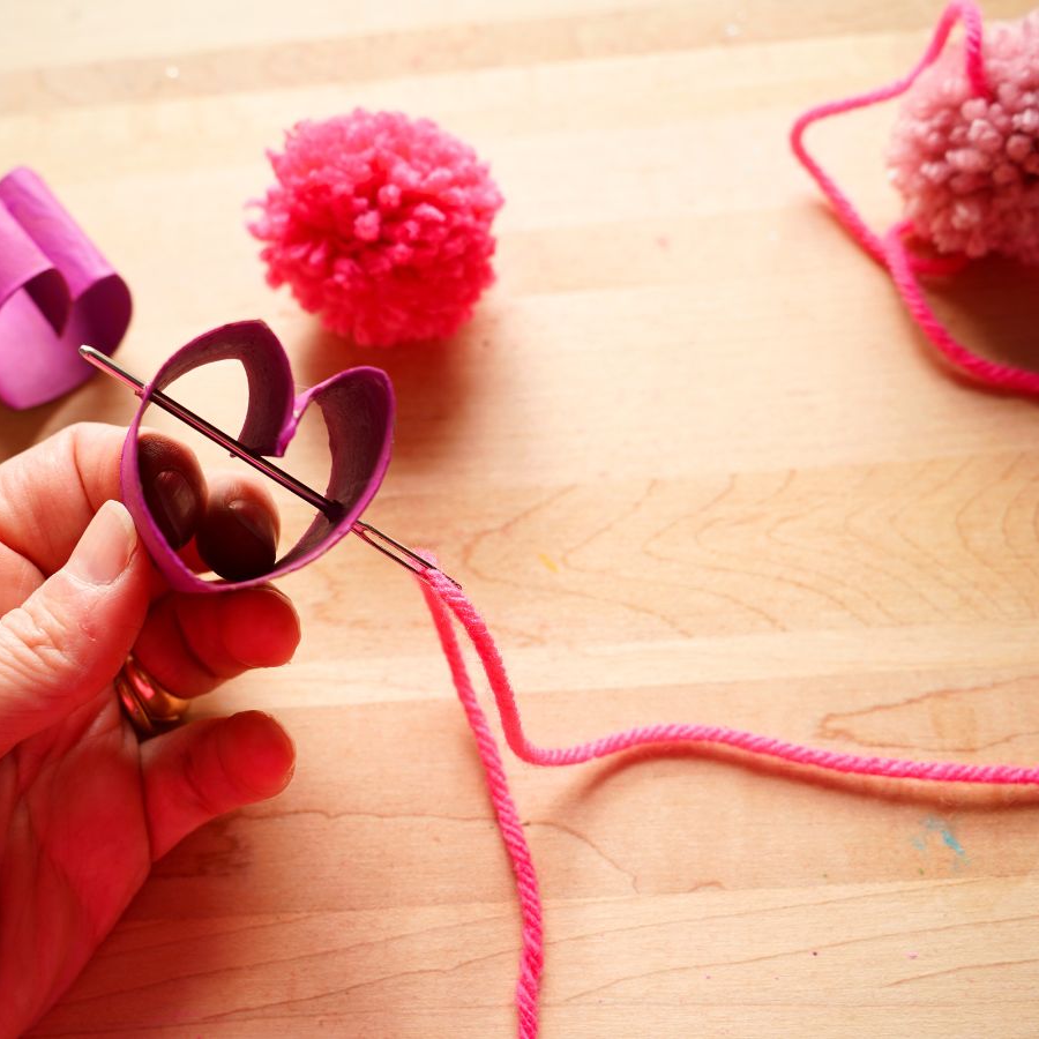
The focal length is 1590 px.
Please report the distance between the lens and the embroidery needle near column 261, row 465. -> 267 millimetres.
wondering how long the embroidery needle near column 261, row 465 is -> 74 millimetres.
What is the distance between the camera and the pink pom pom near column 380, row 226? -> 330 millimetres.
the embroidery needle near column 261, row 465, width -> 2 millimetres.
